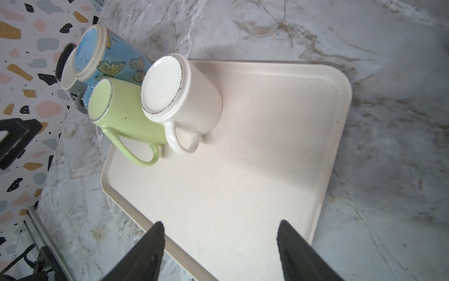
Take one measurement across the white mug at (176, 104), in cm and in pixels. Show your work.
Actual size ≈ 7.8 cm
Opposite edges: (158, 123), (205, 76)
Size in pixels = sqrt((205 - 158)^2 + (123 - 76)^2) = 66 px
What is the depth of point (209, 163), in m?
0.23
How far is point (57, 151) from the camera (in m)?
0.50
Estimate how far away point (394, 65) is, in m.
0.15
